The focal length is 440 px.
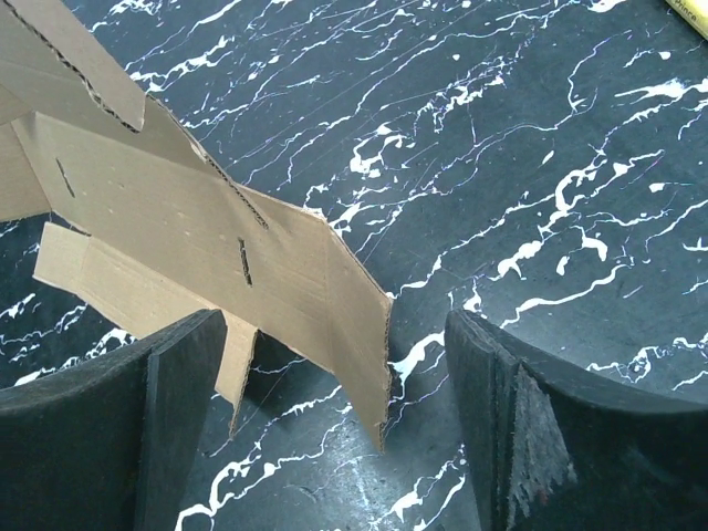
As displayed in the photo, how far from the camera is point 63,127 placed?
257mm

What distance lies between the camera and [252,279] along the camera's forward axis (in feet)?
0.72

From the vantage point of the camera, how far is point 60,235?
33.1 cm

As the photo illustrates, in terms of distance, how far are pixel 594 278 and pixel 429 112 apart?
5.89 inches

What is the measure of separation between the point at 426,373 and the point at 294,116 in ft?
0.69

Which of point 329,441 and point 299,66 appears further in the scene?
point 299,66

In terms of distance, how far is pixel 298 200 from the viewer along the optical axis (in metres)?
0.30

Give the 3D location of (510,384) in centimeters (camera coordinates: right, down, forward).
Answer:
(3.4, 2.5, 9.3)

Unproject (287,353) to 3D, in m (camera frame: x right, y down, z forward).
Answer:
(-0.041, 0.051, 0.266)

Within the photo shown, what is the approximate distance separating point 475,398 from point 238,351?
16.9cm

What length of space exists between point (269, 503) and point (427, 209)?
19.4cm

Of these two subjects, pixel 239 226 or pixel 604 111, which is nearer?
pixel 239 226

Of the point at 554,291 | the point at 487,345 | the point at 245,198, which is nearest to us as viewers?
the point at 487,345

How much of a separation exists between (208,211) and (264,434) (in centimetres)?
13.3

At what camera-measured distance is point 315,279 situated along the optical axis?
18.6 cm

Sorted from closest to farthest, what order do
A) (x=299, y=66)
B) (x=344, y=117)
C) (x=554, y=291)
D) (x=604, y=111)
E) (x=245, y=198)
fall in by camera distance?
(x=245, y=198)
(x=554, y=291)
(x=604, y=111)
(x=344, y=117)
(x=299, y=66)

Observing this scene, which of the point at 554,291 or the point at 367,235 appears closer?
the point at 554,291

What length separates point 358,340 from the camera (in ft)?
0.50

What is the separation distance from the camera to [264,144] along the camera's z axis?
32.5 centimetres

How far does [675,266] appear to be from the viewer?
0.730ft

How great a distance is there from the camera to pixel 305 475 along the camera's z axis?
240 millimetres

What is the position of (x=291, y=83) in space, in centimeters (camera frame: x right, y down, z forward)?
(-4.9, -14.5, 33.8)

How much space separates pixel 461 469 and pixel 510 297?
9.4cm
